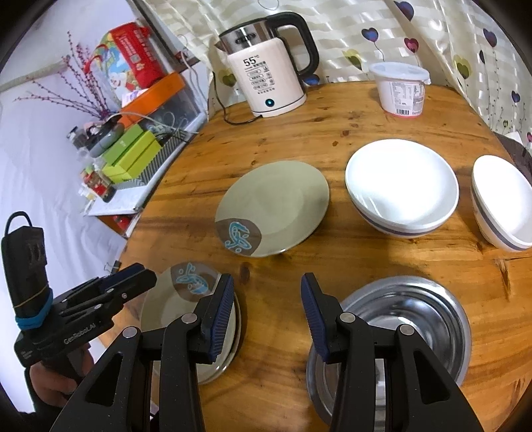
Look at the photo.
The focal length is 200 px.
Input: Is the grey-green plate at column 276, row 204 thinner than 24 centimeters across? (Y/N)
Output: Y
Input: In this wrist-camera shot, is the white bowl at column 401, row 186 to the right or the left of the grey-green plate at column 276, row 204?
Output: right
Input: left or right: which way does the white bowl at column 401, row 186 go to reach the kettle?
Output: left
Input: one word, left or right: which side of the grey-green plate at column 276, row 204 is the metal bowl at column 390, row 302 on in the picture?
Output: right
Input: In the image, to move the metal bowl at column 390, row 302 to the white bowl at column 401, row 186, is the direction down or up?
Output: up
